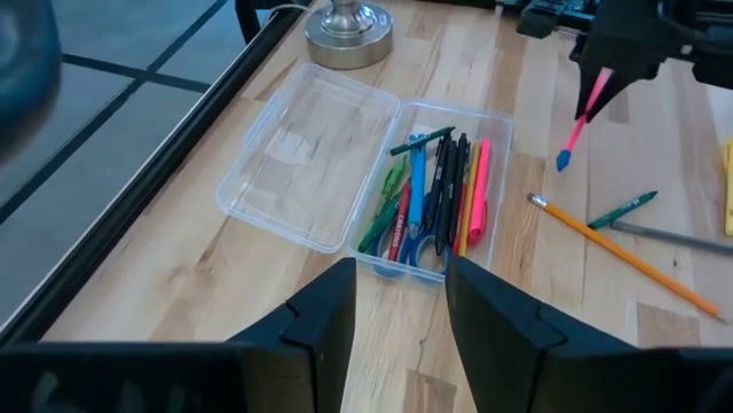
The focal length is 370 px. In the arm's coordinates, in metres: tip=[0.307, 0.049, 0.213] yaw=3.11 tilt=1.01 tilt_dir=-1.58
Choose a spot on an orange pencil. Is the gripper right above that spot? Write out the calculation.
Orange pencil: at (670, 282)
Going straight down, the gripper lands at: (392, 411)
Offset right in the image ~ 0.248 m
Offset up in the image ~ 0.097 m
Image right, in the arm's axes = (cos(yaw), sin(yaw)) = (cos(3.11), sin(3.11)) = (-1.000, 0.032)
Image up, in the arm's axes = (-sin(yaw), cos(yaw)) = (-0.032, -1.000)
Move = offset right * image right + offset up * image up = 0.248 * (-1.000, 0.032) + 0.097 * (-0.032, -1.000) = (-0.251, -0.089) m
Target = tip + move = (0.307, 0.049) + (-0.251, -0.089) = (0.056, -0.040) m
Length of the move = sqrt((-0.251)**2 + (-0.089)**2) = 0.266 m
Lined up (within 0.02 m)? 0.266 >= 0.02, so no
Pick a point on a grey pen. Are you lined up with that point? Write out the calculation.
Grey pen: at (630, 228)
Going straight down, the gripper lands at: (392, 411)
Offset right in the image ~ 0.234 m
Offset up in the image ~ 0.152 m
Image right, in the arm's axes = (cos(yaw), sin(yaw)) = (cos(3.11), sin(3.11)) = (-1.000, 0.032)
Image up, in the arm's axes = (-sin(yaw), cos(yaw)) = (-0.032, -1.000)
Move = offset right * image right + offset up * image up = 0.234 * (-1.000, 0.032) + 0.152 * (-0.032, -1.000) = (-0.239, -0.145) m
Target = tip + move = (0.307, 0.049) + (-0.239, -0.145) = (0.068, -0.096) m
Length of the move = sqrt((-0.239)**2 + (-0.145)**2) = 0.280 m
Lined up (within 0.02 m)? 0.280 >= 0.02, so no
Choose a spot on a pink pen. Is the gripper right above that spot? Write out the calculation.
Pink pen: at (477, 225)
Going straight down, the gripper lands at: (392, 411)
Offset right in the image ~ 0.085 m
Offset up in the image ~ 0.154 m
Image right, in the arm's axes = (cos(yaw), sin(yaw)) = (cos(3.11), sin(3.11)) = (-1.000, 0.032)
Image up, in the arm's axes = (-sin(yaw), cos(yaw)) = (-0.032, -1.000)
Move = offset right * image right + offset up * image up = 0.085 * (-1.000, 0.032) + 0.154 * (-0.032, -1.000) = (-0.090, -0.151) m
Target = tip + move = (0.307, 0.049) + (-0.090, -0.151) = (0.217, -0.102) m
Length of the move = sqrt((-0.090)**2 + (-0.151)**2) = 0.176 m
Lined up (within 0.02 m)? 0.176 >= 0.02, so no
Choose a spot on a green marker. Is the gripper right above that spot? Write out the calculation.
Green marker: at (604, 221)
Going straight down, the gripper lands at: (392, 411)
Offset right in the image ~ 0.212 m
Offset up in the image ~ 0.161 m
Image right, in the arm's axes = (cos(yaw), sin(yaw)) = (cos(3.11), sin(3.11)) = (-1.000, 0.032)
Image up, in the arm's axes = (-sin(yaw), cos(yaw)) = (-0.032, -1.000)
Move = offset right * image right + offset up * image up = 0.212 * (-1.000, 0.032) + 0.161 * (-0.032, -1.000) = (-0.217, -0.154) m
Target = tip + move = (0.307, 0.049) + (-0.217, -0.154) = (0.090, -0.105) m
Length of the move = sqrt((-0.217)**2 + (-0.154)**2) = 0.266 m
Lined up (within 0.02 m)? 0.266 >= 0.02, so no
